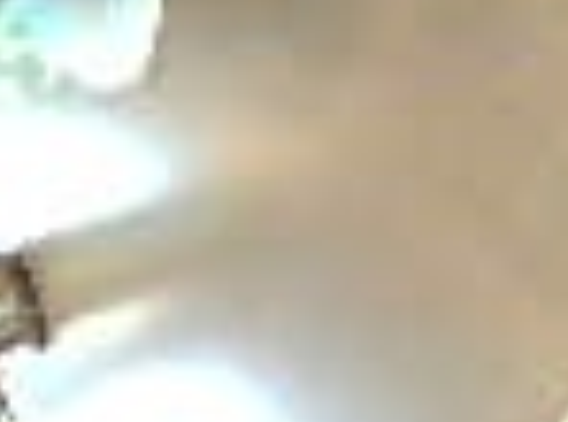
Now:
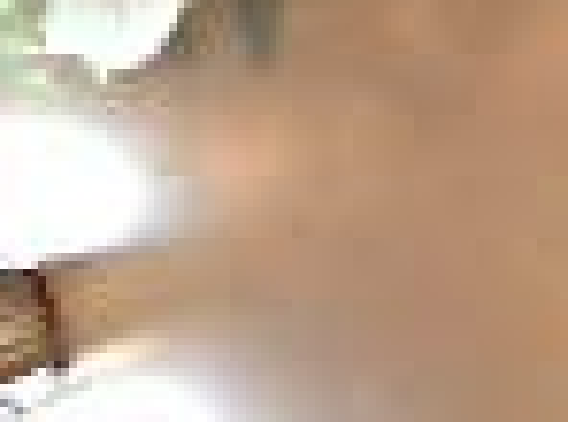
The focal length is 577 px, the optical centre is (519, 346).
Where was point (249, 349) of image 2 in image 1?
[192, 292]
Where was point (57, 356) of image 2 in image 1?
[40, 332]
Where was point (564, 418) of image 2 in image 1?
[466, 320]
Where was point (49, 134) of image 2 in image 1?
[20, 113]
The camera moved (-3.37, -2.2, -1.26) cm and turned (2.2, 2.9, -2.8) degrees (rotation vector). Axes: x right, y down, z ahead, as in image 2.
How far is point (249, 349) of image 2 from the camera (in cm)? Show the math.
In image 1: (192, 292)
Lens distortion: too large to triangulate
Depth by eye ≈ 22.6 cm
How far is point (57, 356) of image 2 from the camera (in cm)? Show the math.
In image 1: (40, 332)
Lens distortion: too large to triangulate
Depth by eye ≈ 35.6 cm
